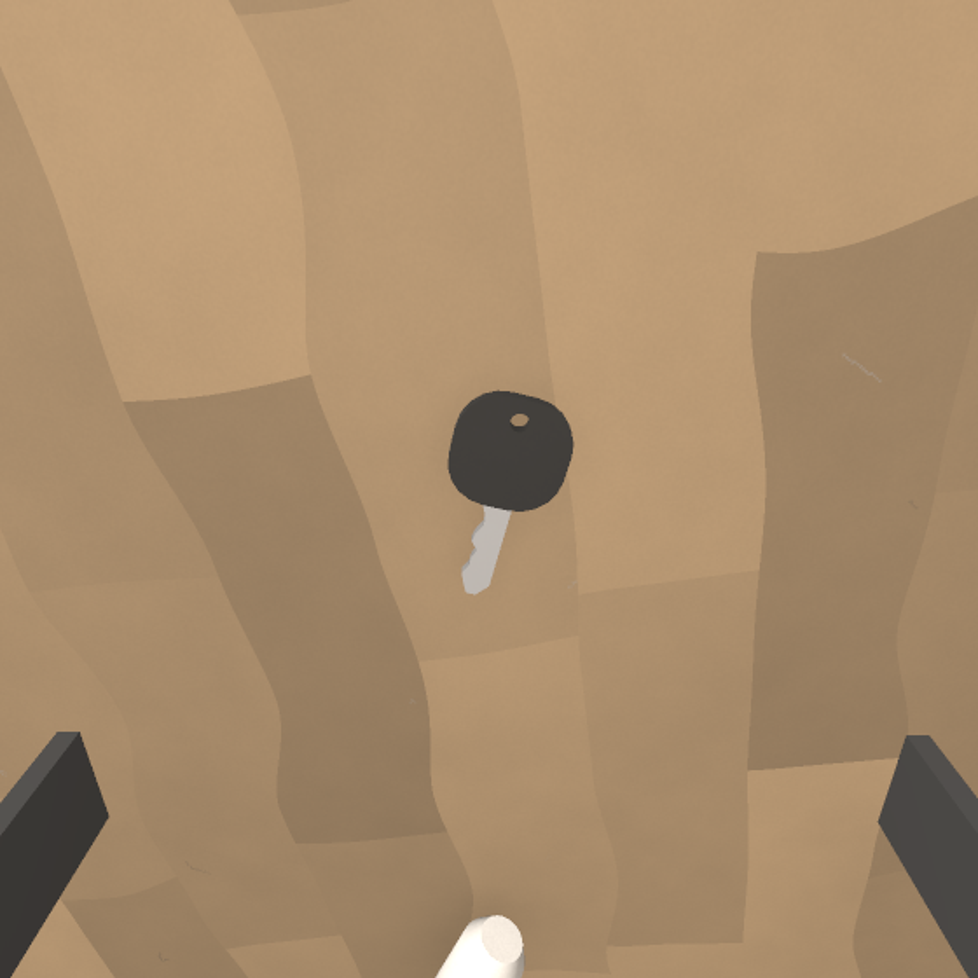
Where is the key vertically relative to where my hand is pointing, in the wrist camera image? No need to be exact. Answer: 2 centimeters up.
How far to the left or right of where the gripper is pointing is the spot at column 290, row 926? No need to be exact. Answer: 6 centimeters left.
my fingertips and the spot at column 194, row 102: how far apart? No need to be exact. Answer: 12 centimeters.
How much does the wrist need to advance for the fingertips to be even with the key? No need to be exact. Answer: 6 centimeters.
In the tool frame, what's the up-or-down component of the offset to the spot at column 290, row 926 from the tool axis? No need to be exact. Answer: 14 centimeters down.
In the tool frame, what is the left/right and up/down move toward the spot at column 112, row 161? No need to be exact. Answer: 7 centimeters left, 8 centimeters up.
